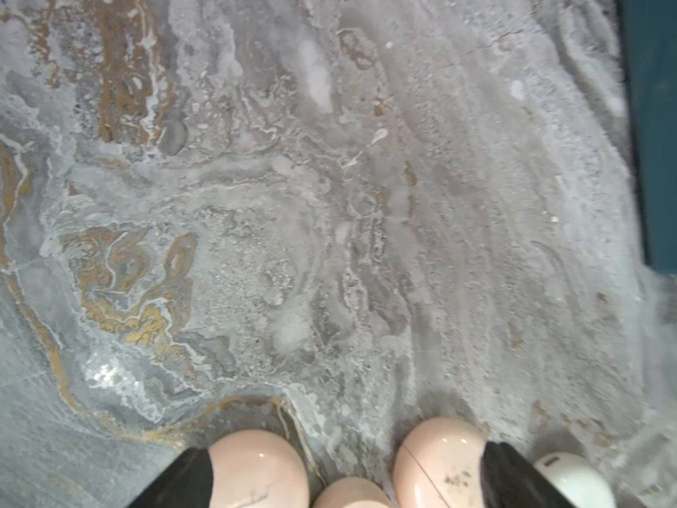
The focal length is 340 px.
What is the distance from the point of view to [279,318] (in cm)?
15.3

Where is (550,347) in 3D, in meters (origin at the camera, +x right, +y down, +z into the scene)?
(0.114, 0.047, 0.180)

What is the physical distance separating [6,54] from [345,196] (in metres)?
0.144

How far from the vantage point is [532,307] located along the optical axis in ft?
0.591

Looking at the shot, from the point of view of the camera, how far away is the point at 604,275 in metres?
0.191

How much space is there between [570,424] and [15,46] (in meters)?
0.303

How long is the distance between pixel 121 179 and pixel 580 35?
255mm

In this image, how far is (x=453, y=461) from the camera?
14.6 cm

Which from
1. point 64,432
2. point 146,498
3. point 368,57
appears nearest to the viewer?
point 146,498

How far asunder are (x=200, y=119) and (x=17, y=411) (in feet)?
0.420

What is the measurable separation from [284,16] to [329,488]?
0.659 feet

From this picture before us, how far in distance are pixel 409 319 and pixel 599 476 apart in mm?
119

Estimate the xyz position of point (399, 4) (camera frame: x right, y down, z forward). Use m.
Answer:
(0.031, -0.119, 0.176)

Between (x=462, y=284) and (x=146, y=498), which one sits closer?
(x=146, y=498)

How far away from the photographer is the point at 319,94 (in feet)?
0.539

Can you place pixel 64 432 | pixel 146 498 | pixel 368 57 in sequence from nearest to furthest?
pixel 146 498
pixel 64 432
pixel 368 57

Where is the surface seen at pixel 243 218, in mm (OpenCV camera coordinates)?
(-42, -14, 153)

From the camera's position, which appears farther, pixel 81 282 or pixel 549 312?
pixel 549 312

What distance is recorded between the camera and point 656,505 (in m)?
0.185

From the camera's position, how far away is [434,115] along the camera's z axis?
17.7cm

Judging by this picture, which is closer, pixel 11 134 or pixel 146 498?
pixel 146 498

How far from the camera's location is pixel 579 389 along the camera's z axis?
18.1cm

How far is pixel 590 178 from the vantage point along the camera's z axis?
0.638 ft
